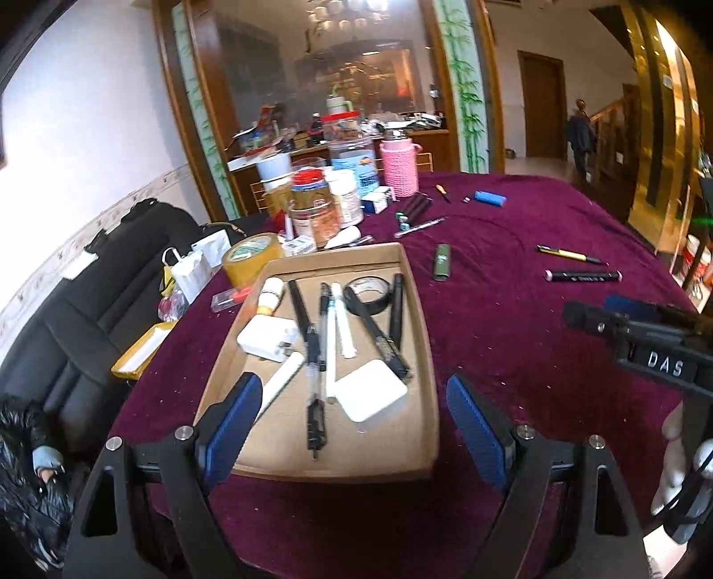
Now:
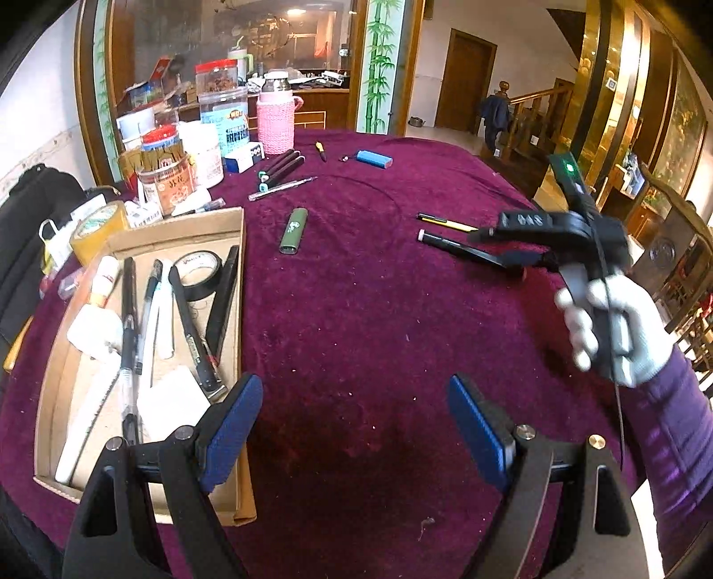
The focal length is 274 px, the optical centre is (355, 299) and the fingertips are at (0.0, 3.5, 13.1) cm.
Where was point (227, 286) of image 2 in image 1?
[399, 304]
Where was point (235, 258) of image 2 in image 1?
[400, 283]
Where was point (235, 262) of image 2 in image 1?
[401, 286]
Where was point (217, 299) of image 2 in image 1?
[393, 313]
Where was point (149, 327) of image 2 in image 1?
[329, 334]
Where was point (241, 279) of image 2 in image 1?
[415, 298]
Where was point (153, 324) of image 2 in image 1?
[332, 332]
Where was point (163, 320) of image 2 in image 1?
[342, 329]
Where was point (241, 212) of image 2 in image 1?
[400, 247]
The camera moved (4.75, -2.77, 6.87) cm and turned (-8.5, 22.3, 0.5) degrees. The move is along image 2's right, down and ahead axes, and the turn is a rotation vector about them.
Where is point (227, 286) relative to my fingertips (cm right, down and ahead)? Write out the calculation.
In image 1: (399, 304)
Lens distortion: too large to triangulate
Depth ~ 23.1 cm
Right of the camera ~ -11.6 cm
Down from the camera ~ -1.2 cm
From the fingertips = (right, down, depth) - fingertips = (-11.6, -1.2, 23.1) - (0.0, 3.5, 13.1) = (-11.6, -4.7, 10.0) cm
Between the fingers? no
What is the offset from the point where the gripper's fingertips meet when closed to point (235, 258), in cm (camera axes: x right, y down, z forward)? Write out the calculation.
In image 1: (400, 283)
Lens distortion: too large to triangulate
Depth ~ 25.6 cm
Right of the camera ~ -12.1 cm
Down from the camera ~ -4.1 cm
From the fingertips = (right, down, depth) - fingertips = (-12.1, -4.1, 25.6) - (0.0, 3.5, 13.1) = (-12.1, -7.6, 12.5) cm
Between the fingers? no
